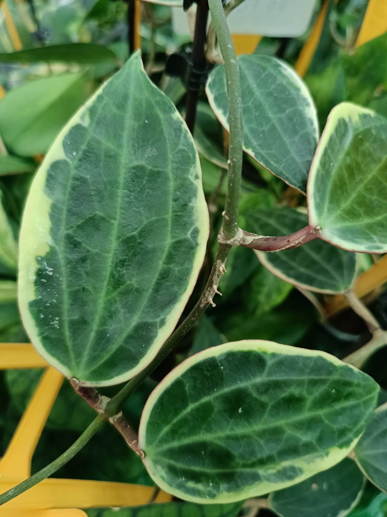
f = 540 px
**Question:** Estimate the distance from the camera to pixel 189,423. Answer in mm. A rough figure will do.
**Answer:** Pixel 189,423 is at a depth of 170mm.

**Question:** Of pixel 221,396 and the black plastic clip at 187,71, which sits deeper in the scene?
**Answer:** Between the black plastic clip at 187,71 and pixel 221,396, the one that lies farther from the camera is the black plastic clip at 187,71.

**Question:** Estimate depth: pixel 359,193. Answer in mm. A rough figure will do.
**Answer:** The range from the camera to pixel 359,193 is 182mm.

